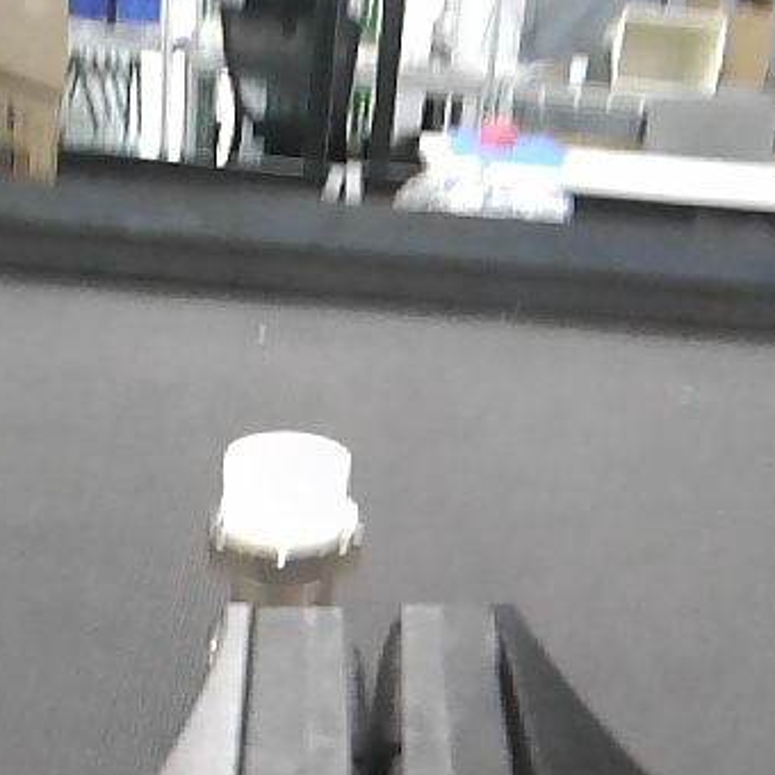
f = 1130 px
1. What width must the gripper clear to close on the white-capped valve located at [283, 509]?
4 centimetres
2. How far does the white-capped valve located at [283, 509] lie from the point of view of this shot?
35 centimetres
